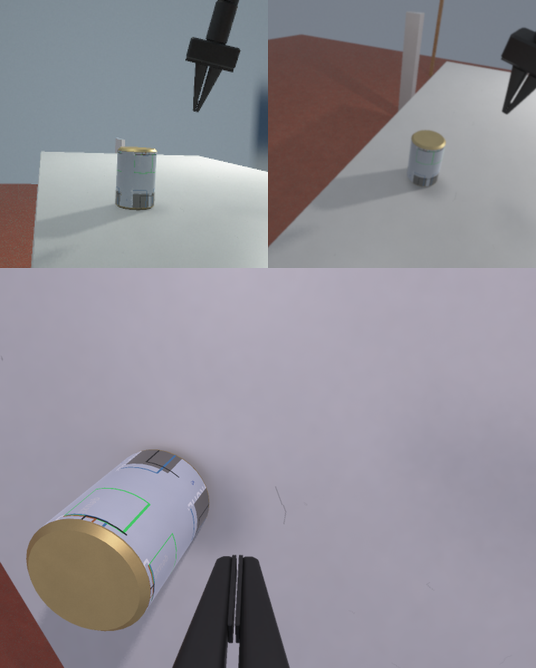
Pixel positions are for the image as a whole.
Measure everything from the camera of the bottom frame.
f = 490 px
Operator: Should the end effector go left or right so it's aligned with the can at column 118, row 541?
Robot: Aligning the TCP with the can at column 118, row 541 requires a shift to the left.
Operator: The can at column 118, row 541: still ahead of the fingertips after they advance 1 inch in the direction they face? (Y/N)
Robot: Y
